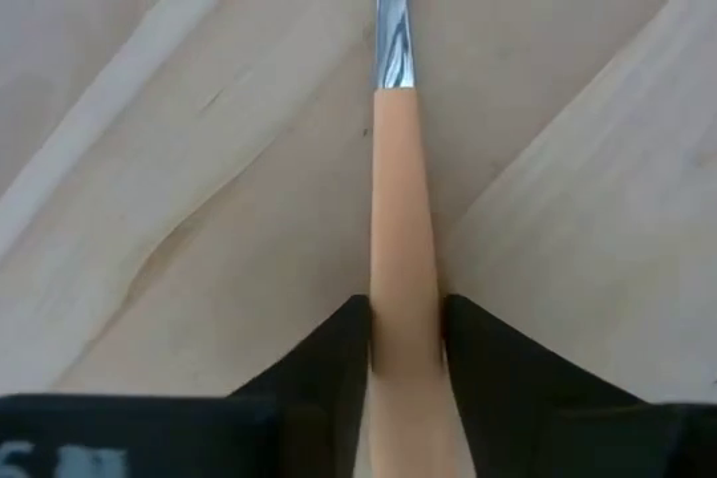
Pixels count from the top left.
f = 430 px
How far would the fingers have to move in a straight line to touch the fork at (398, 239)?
about 26 millimeters

